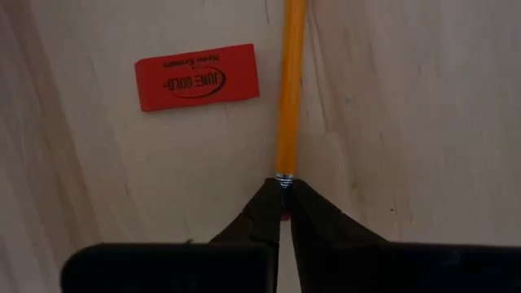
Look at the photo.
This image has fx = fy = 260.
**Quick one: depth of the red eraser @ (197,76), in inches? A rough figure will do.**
4 inches

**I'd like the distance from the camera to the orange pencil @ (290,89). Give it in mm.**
89 millimetres

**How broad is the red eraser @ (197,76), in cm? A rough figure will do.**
2 centimetres

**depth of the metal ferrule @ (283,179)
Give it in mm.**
95 millimetres

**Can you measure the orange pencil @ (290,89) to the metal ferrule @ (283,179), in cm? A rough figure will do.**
3 centimetres

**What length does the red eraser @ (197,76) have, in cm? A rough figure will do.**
4 centimetres

